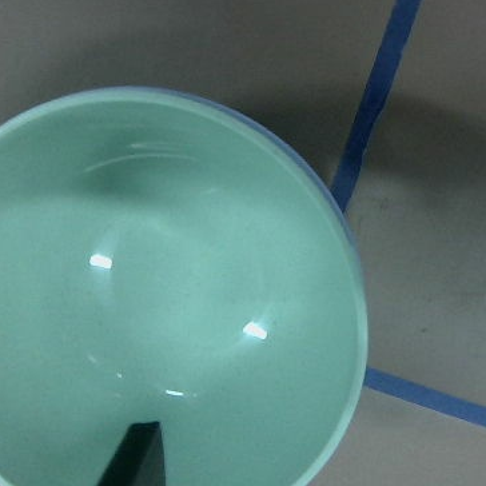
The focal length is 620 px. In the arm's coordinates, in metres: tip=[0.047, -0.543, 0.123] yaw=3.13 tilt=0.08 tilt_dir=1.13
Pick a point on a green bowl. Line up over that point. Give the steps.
Green bowl: at (134, 258)
Spot straight below the gripper: (338, 286)
Offset right in the image ≈ -0.087 m
Offset up in the image ≈ 0.019 m
Image right, in the arm's axes = (cos(yaw), sin(yaw)) = (cos(3.13), sin(3.13)) = (-1.000, 0.012)
Image up, in the arm's axes = (-sin(yaw), cos(yaw)) = (-0.012, -1.000)
Move = offset right × image right + offset up × image up = -0.087 × (-1.000, 0.012) + 0.019 × (-0.012, -1.000) = (0.087, -0.020) m
Goal = tip + move = (0.047, -0.543) + (0.087, -0.020) = (0.134, -0.563) m
Length of the move = √(0.087² + (-0.020)²) = 0.089 m
Lined up before the move (within 0.02 m)? 0.089 ≥ 0.02, so no
